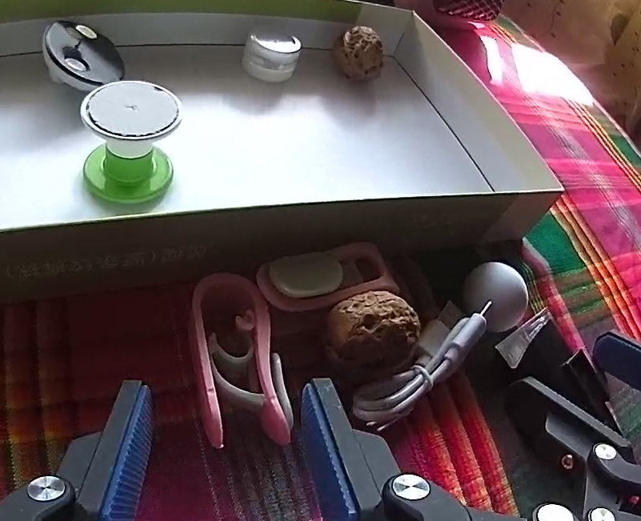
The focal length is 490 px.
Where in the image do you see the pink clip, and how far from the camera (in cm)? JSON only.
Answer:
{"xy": [238, 364], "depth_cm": 13.2}

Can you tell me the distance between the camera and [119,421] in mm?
91

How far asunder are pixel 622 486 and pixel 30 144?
0.770 feet

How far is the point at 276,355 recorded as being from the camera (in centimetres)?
13.7

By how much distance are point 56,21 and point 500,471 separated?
10.45 inches

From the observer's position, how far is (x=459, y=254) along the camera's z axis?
20.4 centimetres

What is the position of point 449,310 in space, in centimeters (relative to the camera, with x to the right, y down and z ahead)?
(4.7, 1.8, 17.6)

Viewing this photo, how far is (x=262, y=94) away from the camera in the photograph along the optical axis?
22.6 cm

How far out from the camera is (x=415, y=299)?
0.596 ft

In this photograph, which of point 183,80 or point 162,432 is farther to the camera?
point 183,80

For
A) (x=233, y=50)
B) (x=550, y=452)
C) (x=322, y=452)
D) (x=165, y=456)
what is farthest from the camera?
(x=233, y=50)

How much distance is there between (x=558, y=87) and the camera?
39.0 centimetres

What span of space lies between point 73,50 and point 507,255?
0.210m

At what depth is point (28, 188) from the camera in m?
0.152

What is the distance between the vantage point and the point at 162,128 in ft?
0.477

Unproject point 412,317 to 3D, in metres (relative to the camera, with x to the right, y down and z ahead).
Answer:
(0.028, 0.017, 0.146)

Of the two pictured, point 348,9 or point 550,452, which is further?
point 348,9

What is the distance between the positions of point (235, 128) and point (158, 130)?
0.210ft
